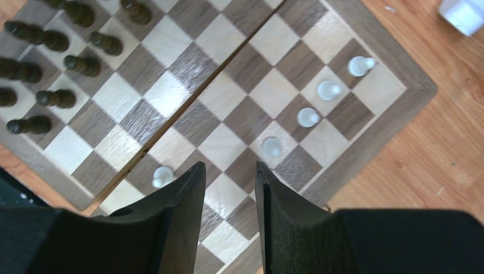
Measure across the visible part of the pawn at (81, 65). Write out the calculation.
Actual size ~ 2.5 cm
Edge pixels: (65, 64), (99, 68)
Size in the image = sqrt((99 - 65)**2 + (68 - 64)**2) = 34 px
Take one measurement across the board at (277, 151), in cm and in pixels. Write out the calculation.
Actual size ~ 14.0 cm
Edge pixels: (210, 84), (326, 201)
Size in the image = sqrt((326 - 210)**2 + (201 - 84)**2) = 165 px
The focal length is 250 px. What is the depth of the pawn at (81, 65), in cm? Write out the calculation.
Depth = focal length * actual size / size in the image = 250 * 2.5 / 34 = 18.4 cm
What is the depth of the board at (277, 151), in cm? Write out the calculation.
Depth = focal length * actual size / size in the image = 250 * 14.0 / 165 = 21.2 cm
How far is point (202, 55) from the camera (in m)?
0.20
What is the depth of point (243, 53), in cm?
19.5
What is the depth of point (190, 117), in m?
0.20
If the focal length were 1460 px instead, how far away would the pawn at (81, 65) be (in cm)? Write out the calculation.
Depth = focal length * actual size / size in the image = 1460 * 2.5 / 34 = 107.4 cm
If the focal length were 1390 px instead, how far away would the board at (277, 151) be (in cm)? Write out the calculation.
Depth = focal length * actual size / size in the image = 1390 * 14.0 / 165 = 117.9 cm
